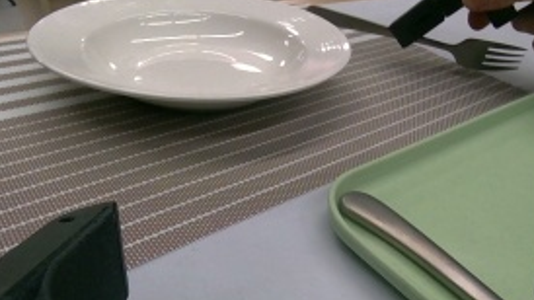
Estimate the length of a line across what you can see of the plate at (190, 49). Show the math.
Physical size ≈ 19.9 cm
Edges: (30, 49), (349, 49)
Size in pixels = 349 − 30 = 319 px
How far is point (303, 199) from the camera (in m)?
0.217
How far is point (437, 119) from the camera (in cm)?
29.8
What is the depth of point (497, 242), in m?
0.200
